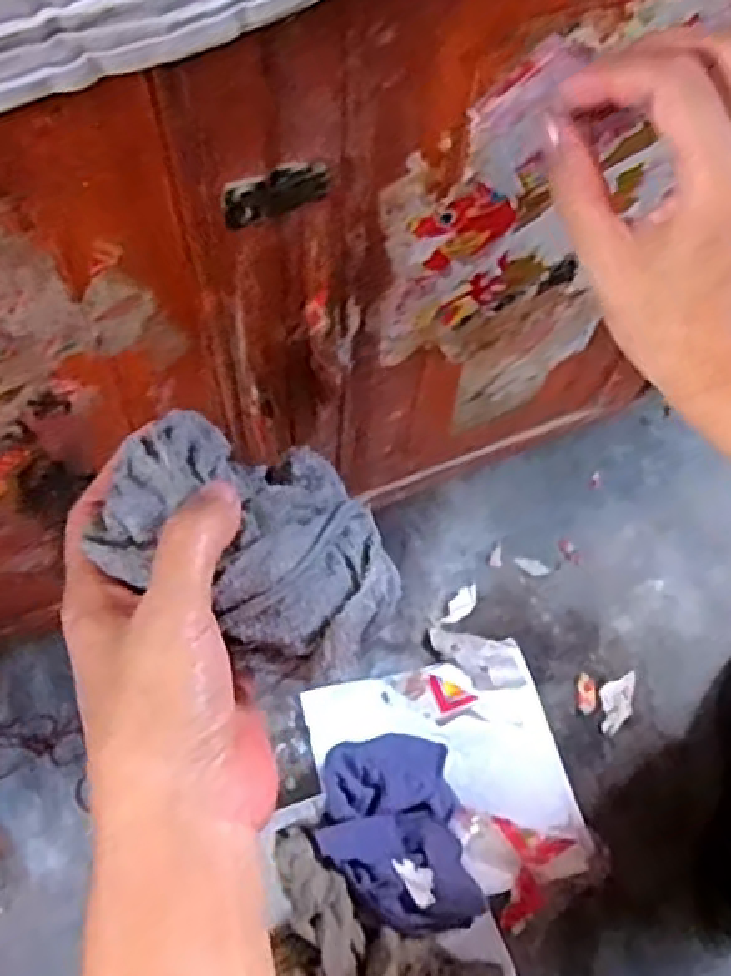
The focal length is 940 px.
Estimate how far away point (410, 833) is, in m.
0.776
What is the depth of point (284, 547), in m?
0.328
